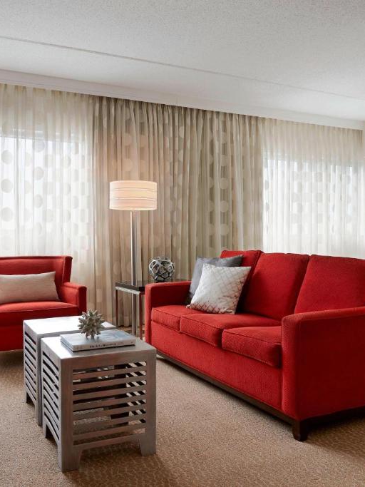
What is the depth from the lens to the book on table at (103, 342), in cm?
235.0
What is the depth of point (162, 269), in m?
4.621
